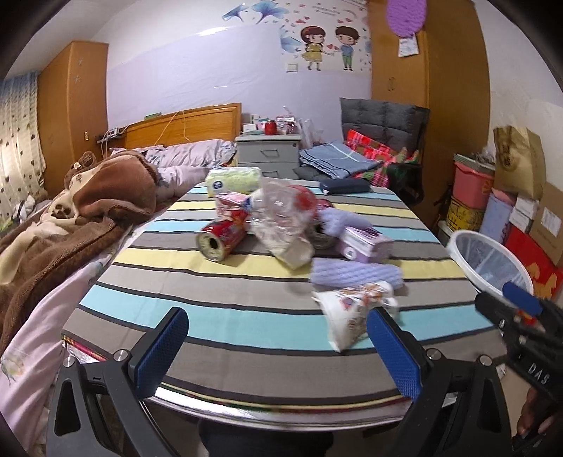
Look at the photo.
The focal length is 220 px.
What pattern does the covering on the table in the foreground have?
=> The table covering has broad horizontal stripes.
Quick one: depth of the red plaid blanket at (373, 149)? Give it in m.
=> Approximately 0.886 m
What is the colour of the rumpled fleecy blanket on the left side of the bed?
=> Brown
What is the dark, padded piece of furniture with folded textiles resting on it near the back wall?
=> It is a chair.
